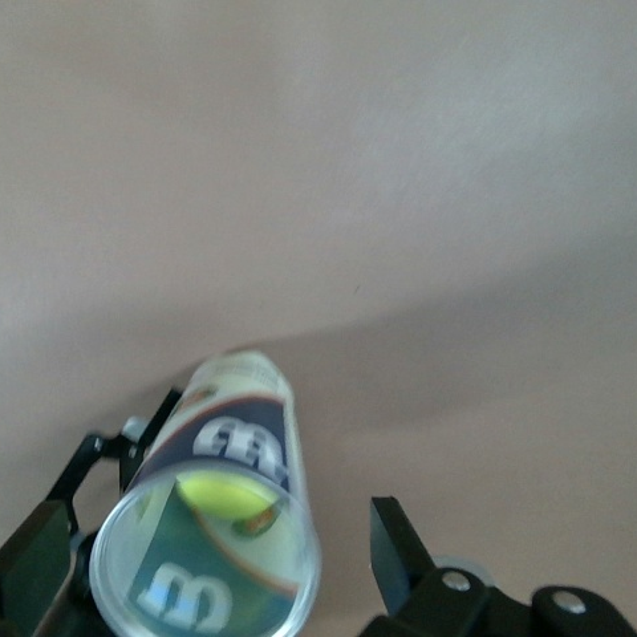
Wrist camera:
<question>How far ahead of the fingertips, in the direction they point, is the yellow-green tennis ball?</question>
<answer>0.7 inches</answer>
